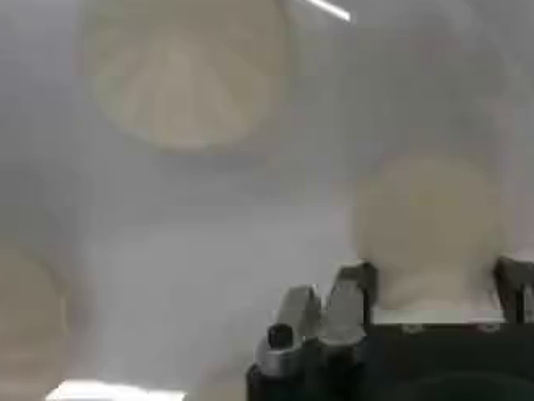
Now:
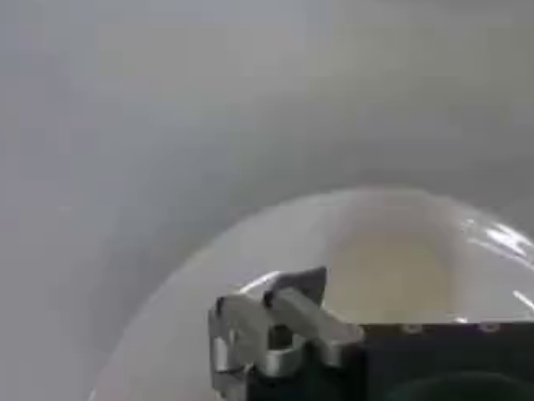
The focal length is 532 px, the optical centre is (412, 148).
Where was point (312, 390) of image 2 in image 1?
on the gripper
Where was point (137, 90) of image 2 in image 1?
out of view
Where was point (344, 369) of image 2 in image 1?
on the gripper
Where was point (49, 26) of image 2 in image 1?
out of view
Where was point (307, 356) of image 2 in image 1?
on the gripper
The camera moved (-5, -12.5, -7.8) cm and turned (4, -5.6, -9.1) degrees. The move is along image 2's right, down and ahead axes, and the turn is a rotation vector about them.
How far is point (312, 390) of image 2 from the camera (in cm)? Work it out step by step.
In image 1: it moves with the camera, so can't triangulate
Depth ~ 11.6 cm
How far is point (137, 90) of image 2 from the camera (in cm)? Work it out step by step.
In image 1: out of view, so can't triangulate
Depth ~ 31.2 cm
